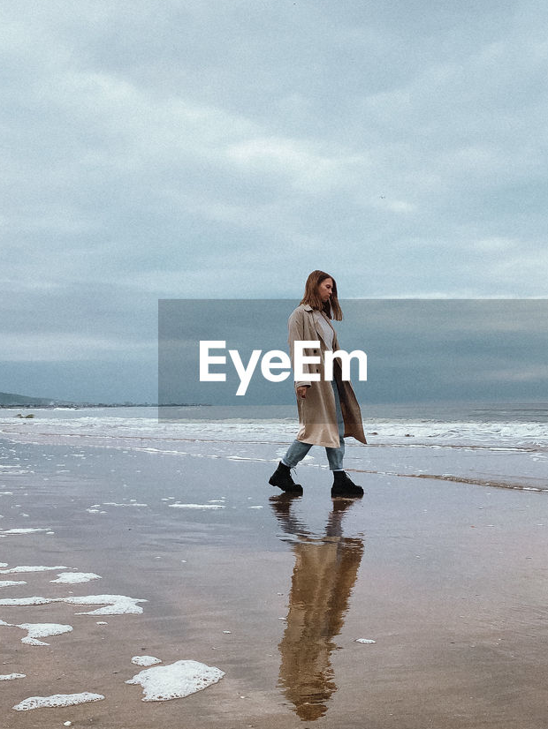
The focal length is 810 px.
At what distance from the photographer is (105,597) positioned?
378 cm

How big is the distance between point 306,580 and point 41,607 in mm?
1352

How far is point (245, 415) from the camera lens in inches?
1810

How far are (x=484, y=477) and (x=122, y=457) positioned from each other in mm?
6153

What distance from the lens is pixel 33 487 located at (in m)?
8.44

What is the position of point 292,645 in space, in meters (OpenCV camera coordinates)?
(0.07, 1.07, 3.07)

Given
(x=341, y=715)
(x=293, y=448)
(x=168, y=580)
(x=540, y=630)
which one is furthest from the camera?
(x=293, y=448)

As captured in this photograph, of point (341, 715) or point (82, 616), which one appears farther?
point (82, 616)

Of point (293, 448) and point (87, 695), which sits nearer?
point (87, 695)

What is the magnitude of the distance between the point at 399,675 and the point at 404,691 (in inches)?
6.2

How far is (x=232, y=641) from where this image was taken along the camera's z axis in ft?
10.2

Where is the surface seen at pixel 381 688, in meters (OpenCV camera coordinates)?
(0.34, 1.04, 2.58)

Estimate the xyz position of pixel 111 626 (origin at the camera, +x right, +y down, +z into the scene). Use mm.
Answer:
(-663, 1074, 3309)

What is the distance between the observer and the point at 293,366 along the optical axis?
8.05 m

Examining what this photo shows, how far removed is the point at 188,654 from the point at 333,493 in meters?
5.03

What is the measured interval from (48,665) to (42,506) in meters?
4.31

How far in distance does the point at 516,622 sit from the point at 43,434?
66.9ft

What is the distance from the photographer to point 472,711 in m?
2.37

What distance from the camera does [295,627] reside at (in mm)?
3312

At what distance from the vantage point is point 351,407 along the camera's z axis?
27.1ft

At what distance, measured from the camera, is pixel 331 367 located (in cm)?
812

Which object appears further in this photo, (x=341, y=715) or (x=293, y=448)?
(x=293, y=448)

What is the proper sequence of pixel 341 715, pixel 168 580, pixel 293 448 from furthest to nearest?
pixel 293 448 > pixel 168 580 > pixel 341 715
